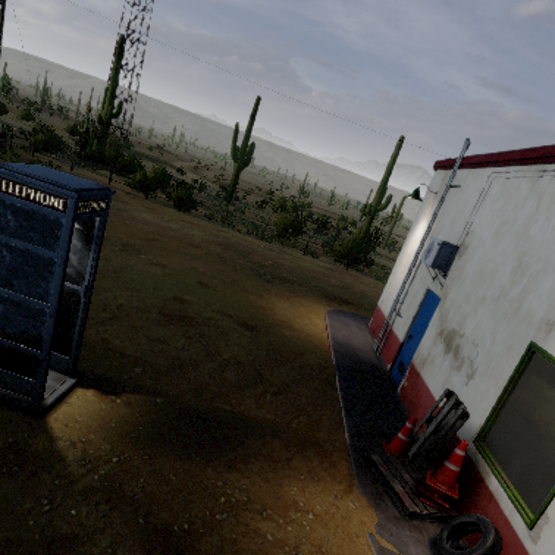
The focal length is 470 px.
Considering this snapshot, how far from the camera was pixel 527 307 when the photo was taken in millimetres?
6677

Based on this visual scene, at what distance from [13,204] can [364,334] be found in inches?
428

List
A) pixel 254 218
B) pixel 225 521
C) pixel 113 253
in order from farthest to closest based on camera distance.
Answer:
pixel 254 218 > pixel 113 253 > pixel 225 521

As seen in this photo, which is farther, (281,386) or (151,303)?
(151,303)

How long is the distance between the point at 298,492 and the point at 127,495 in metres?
2.15

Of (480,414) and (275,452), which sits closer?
(275,452)

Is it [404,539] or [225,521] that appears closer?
[225,521]

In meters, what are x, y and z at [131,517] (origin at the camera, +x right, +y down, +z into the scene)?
(-1.46, 2.39, 4.29)

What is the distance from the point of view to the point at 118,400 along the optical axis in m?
6.22

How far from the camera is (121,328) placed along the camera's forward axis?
8.58 m

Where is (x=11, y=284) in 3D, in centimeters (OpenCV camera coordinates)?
(-298, 8, 502)

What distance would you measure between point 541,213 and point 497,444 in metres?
3.41

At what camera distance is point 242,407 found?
7.23 metres

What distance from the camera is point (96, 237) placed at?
18.6ft

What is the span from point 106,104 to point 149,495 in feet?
126

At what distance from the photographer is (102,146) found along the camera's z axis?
3807 centimetres

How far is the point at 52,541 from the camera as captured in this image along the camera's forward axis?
3718 mm

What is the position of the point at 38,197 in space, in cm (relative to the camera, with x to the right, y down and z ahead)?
(-250, -82, 482)

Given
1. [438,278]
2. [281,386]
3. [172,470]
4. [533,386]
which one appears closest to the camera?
[172,470]

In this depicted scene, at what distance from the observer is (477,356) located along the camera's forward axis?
745 centimetres

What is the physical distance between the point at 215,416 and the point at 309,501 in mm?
1916

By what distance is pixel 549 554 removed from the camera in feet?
14.8

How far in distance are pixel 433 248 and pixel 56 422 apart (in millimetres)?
7892
